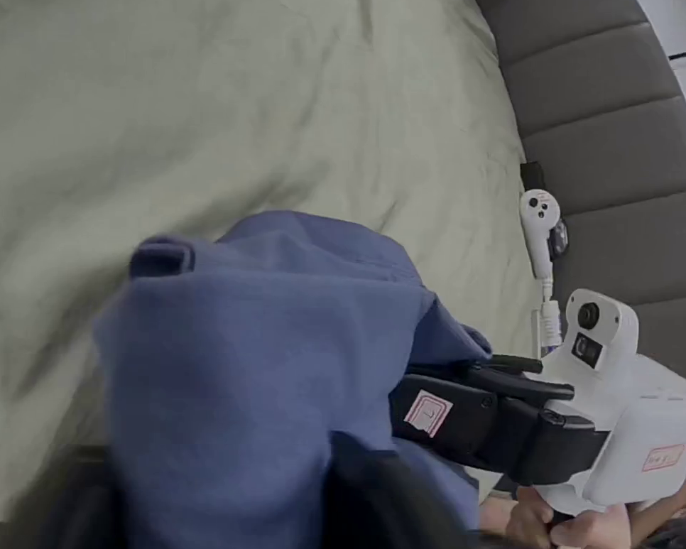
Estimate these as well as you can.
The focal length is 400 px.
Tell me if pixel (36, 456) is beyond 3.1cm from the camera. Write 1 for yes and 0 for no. 1
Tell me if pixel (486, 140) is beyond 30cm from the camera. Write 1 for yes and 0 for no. 1
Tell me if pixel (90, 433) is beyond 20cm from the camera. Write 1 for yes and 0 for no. 0
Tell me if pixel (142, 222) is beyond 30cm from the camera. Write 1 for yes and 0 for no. 0
